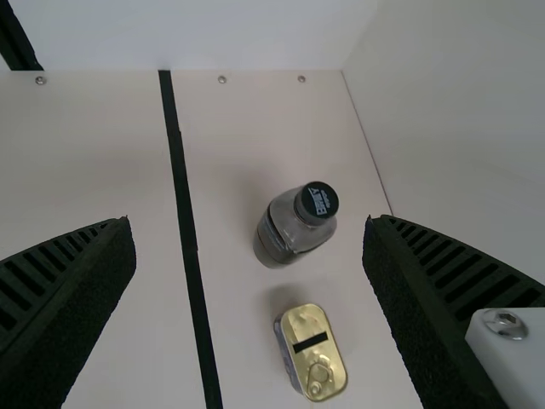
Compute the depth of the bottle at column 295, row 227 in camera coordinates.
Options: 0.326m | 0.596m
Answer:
0.326m
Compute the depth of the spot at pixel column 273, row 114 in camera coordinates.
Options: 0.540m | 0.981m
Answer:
0.540m
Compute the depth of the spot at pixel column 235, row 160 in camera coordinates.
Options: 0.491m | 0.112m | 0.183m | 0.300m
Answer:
0.491m
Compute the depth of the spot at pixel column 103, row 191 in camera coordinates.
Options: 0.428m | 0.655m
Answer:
0.428m
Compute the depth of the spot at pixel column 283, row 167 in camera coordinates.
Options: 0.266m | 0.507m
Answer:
0.507m
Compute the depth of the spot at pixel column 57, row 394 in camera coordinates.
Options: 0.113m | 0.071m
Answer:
0.071m
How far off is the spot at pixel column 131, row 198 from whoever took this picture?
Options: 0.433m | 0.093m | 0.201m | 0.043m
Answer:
0.433m
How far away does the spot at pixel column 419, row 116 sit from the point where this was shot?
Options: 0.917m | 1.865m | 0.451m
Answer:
0.451m
